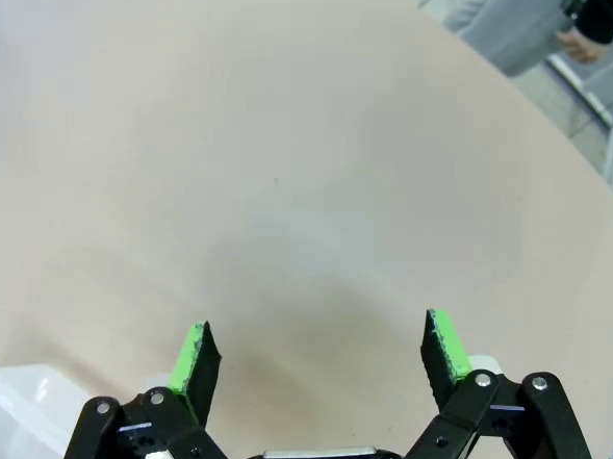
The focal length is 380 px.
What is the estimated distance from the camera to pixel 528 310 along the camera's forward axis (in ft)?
0.870

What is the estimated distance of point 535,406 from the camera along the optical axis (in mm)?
84

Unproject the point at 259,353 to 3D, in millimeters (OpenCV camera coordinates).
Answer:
(-31, 81, 237)

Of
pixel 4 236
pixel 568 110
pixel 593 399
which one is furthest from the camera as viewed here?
pixel 568 110

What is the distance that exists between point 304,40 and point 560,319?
0.314m

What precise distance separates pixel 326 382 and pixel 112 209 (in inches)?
7.34

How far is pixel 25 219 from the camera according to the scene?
225mm

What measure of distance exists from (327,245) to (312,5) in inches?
7.70

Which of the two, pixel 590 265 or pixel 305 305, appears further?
pixel 590 265

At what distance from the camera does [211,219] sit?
0.243 metres

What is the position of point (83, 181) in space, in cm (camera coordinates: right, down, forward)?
(-15.7, -3.4, 23.4)

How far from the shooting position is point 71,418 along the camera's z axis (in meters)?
0.212

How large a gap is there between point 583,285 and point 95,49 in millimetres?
465

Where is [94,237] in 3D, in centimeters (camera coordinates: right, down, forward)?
(-14.5, 0.5, 23.1)

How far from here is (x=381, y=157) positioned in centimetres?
26.3

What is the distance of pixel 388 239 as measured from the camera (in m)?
0.257

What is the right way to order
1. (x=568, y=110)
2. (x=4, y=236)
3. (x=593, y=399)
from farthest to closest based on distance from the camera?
(x=568, y=110), (x=593, y=399), (x=4, y=236)

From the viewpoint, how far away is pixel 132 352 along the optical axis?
226 millimetres

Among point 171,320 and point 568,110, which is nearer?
point 171,320

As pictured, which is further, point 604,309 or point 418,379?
point 604,309

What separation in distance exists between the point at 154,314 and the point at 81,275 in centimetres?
6.0

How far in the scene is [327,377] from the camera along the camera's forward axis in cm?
24.0

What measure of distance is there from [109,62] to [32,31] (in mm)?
105
